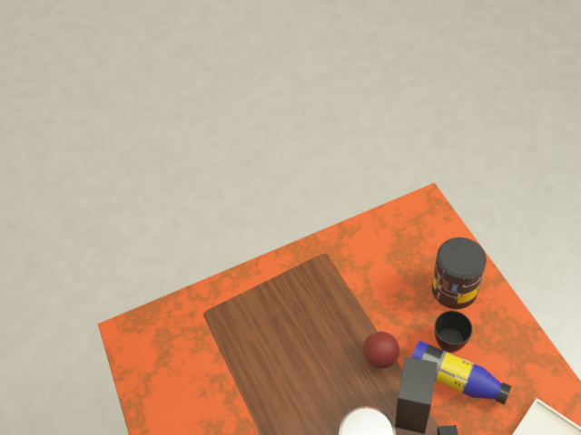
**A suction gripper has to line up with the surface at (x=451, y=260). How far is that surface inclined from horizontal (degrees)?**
0

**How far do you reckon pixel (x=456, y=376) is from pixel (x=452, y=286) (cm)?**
13.6

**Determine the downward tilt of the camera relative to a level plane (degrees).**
55

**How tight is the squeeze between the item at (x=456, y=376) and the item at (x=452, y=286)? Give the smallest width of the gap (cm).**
8.3

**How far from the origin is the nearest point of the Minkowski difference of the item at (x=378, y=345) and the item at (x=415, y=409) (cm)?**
3.1

